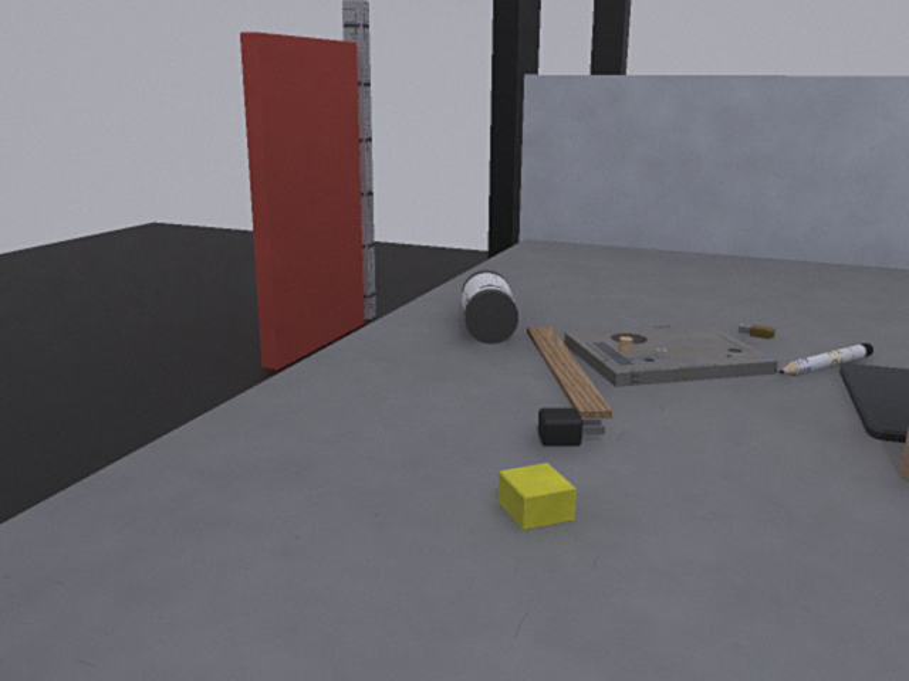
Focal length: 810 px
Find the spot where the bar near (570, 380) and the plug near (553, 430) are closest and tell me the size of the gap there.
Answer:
2.7 centimeters.
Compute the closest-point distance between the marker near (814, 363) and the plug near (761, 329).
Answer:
7.3 centimeters.
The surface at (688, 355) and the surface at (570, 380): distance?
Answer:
12.5 centimeters.
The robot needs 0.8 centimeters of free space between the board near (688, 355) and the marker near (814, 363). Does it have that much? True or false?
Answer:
False.
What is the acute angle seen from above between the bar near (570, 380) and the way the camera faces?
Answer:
5 deg.
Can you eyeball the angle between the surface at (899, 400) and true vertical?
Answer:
90 deg.
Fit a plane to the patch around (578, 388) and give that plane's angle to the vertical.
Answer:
90 deg.
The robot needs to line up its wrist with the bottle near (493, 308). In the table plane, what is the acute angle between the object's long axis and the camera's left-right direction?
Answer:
89 deg.
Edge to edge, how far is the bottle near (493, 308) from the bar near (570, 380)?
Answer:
1.8 centimeters.
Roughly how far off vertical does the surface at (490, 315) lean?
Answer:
0 deg.
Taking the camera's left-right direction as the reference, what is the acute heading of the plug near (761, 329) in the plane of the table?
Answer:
30 deg.
